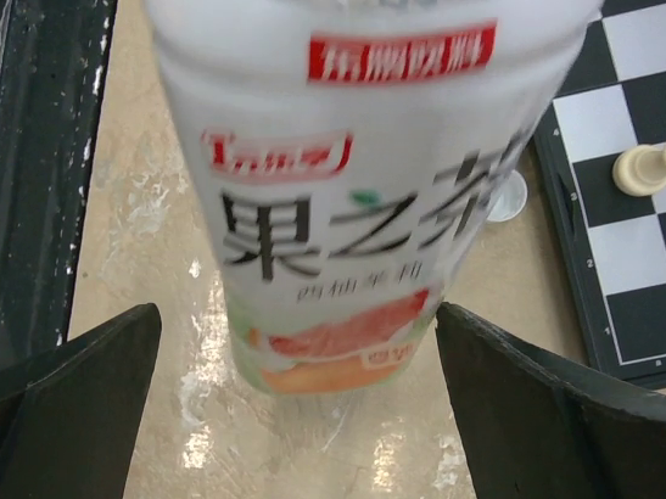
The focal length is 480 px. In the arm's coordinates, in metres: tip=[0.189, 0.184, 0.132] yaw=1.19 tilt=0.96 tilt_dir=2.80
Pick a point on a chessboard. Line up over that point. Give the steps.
Chessboard: pixel (616, 104)
Going straight down, the gripper lands at: (310, 308)
Error right in the picture ≈ 0.162 m
Error up in the picture ≈ 0.107 m
Picture right, in the arm's axes = (cos(yaw), sin(yaw)) = (cos(1.19), sin(1.19)) = (0.372, 0.928)
Picture up, in the arm's axes = (-sin(yaw), cos(yaw)) = (-0.928, 0.372)
Move = error right × picture right + error up × picture up = 0.162 × (0.372, 0.928) + 0.107 × (-0.928, 0.372) = (-0.039, 0.190) m
New position = tip + move = (0.189, 0.184) + (-0.039, 0.190) = (0.150, 0.374) m
Distance to move = √((-0.039)² + 0.190²) = 0.194 m
Already lined up (within 0.02 m)? 0.194 ≥ 0.02, so no
